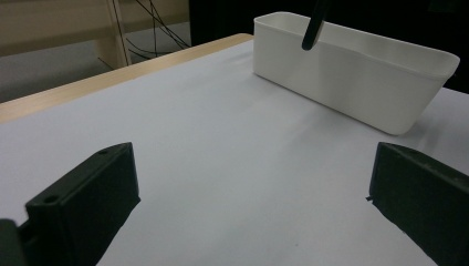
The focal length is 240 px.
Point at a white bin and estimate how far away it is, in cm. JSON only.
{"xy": [375, 75], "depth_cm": 30.3}
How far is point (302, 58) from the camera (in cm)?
35.9
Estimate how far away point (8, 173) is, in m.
0.24
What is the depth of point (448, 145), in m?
0.33
